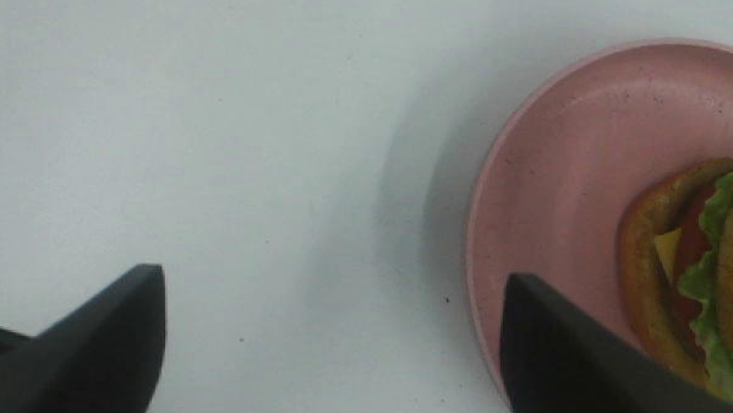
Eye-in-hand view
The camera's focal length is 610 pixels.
Prompt: How far to the side of the end effector does the pink plate seen at column 551, row 189 lie, in meters? Leave out the unit. Positive means right.
Response: +0.092

Prompt: How far is the burger seen at column 684, row 273 from where the fingertips are, in meters? Leave out the unit.
Response: 0.159

Prompt: Measured only along the gripper's pointing direction, how far away from the fingertips is the pink plate seen at column 551, row 189, in meters? Leave out the unit.
Response: 0.155

